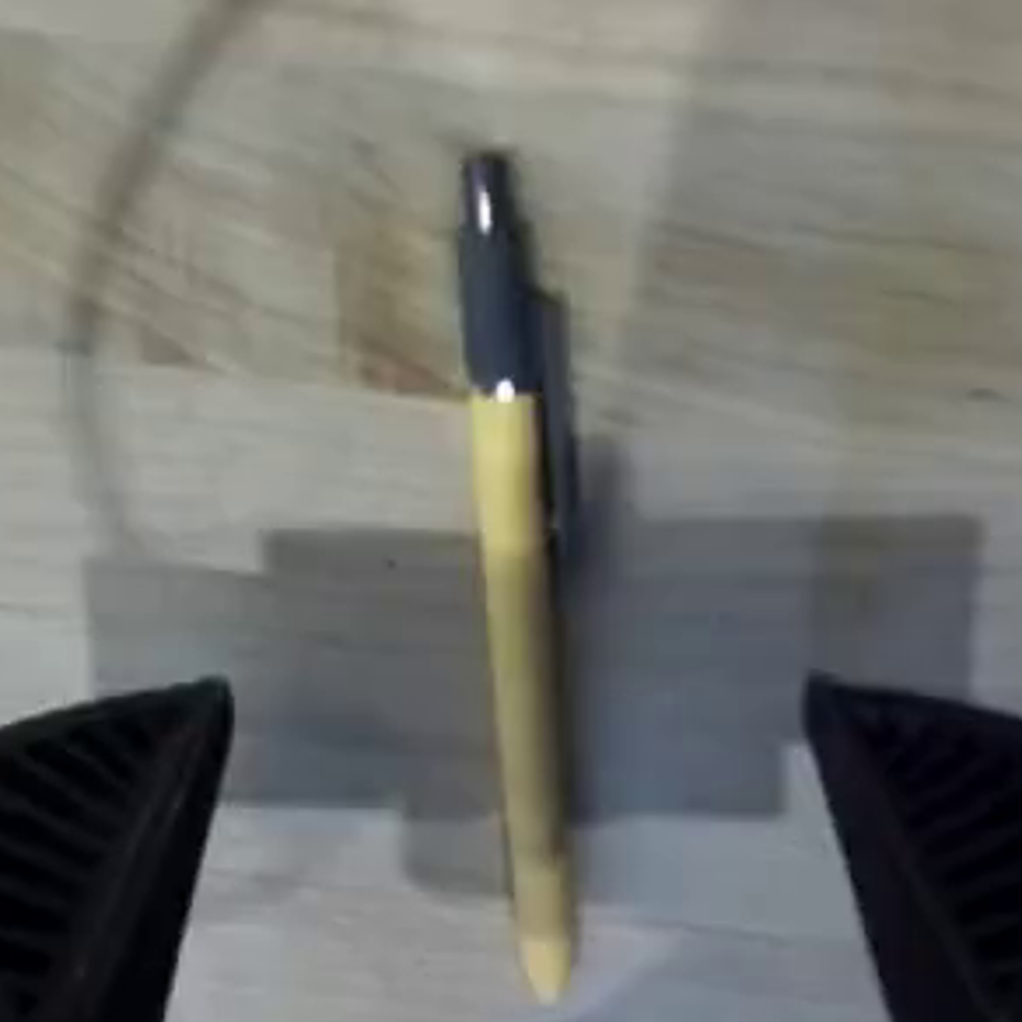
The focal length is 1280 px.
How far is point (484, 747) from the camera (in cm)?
22.1
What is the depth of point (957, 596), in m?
0.20
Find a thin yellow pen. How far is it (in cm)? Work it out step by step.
Pixel: (512, 572)
Edge pixels: (489, 154), (546, 999)
Apparent size = sqrt((546 - 489)^2 + (999 - 154)^2) = 847 px
Physical size ≈ 14.4 cm
Distance from the camera = focal length * physical size / apparent size = 1280 * 14.4 / 847 = 21.8 cm
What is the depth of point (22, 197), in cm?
19.3
